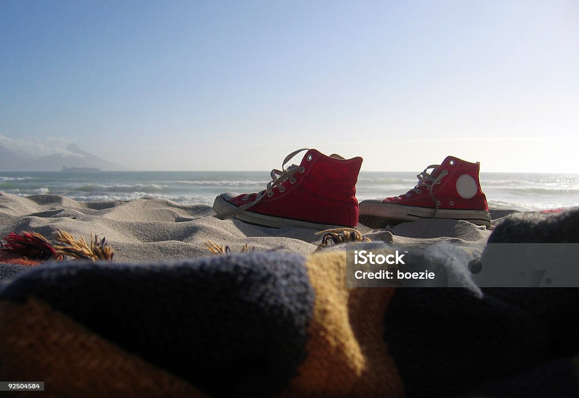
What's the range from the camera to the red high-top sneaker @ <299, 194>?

Roughly 31 inches.

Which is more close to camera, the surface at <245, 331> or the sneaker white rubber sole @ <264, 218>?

The surface at <245, 331>.

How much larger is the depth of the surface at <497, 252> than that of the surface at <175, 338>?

Roughly 3 inches.

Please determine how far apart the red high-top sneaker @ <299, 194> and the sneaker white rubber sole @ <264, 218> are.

Roughly 3 inches.

